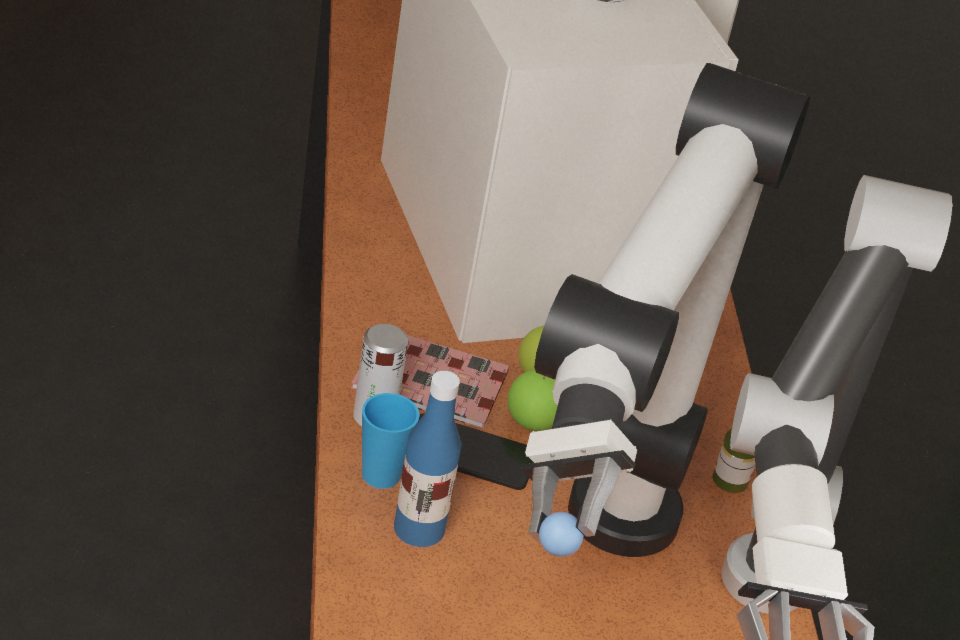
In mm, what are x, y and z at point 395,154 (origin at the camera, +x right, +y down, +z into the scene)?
(-121, -237, 2526)

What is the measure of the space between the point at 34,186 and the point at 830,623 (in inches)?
91.75

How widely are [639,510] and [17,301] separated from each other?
5.284 ft

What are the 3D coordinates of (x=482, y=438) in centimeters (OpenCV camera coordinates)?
(0.3, 14.5, 216.2)

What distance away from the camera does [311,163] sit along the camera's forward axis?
336.7cm

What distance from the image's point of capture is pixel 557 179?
2173 mm

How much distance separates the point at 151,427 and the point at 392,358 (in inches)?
42.61

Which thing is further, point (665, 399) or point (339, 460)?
point (339, 460)

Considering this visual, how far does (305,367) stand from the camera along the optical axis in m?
3.223

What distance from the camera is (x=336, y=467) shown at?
209.8 centimetres

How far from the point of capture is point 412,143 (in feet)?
8.009

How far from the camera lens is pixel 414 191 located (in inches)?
96.48

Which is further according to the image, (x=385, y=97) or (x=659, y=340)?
(x=385, y=97)

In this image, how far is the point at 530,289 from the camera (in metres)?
2.281

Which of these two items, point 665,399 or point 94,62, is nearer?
point 665,399

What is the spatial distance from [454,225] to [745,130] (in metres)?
0.593

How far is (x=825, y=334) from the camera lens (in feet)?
5.562
